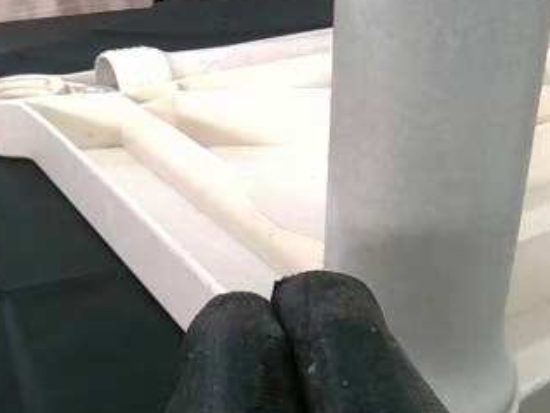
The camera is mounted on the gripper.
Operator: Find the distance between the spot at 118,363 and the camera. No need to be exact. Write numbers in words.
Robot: Twenty-five centimetres.
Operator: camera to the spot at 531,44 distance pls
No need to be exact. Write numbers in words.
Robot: Thirteen centimetres.
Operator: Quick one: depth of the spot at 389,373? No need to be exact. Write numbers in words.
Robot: Seven centimetres.
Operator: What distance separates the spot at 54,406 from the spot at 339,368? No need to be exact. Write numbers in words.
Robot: Eighteen centimetres.
